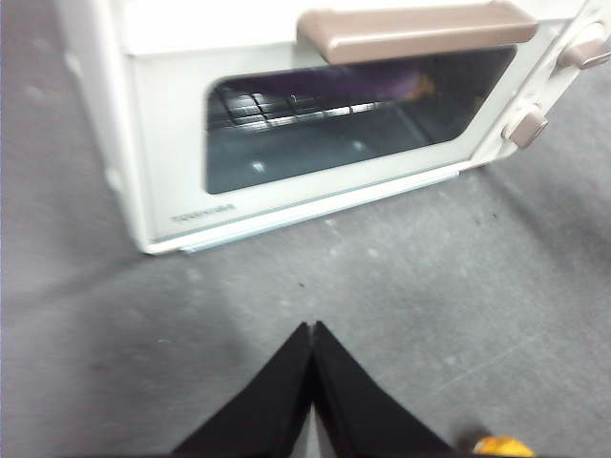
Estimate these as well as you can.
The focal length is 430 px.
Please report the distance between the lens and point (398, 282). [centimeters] Roughly 35 cm.
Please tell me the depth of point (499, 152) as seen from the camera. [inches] I'd estimate 17 in.
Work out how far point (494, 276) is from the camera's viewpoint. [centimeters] It's roughly 38 cm from the lens.
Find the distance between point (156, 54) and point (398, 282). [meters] ~0.25 m
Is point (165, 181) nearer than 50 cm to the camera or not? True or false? true
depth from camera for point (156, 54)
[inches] I'd say 7 in.
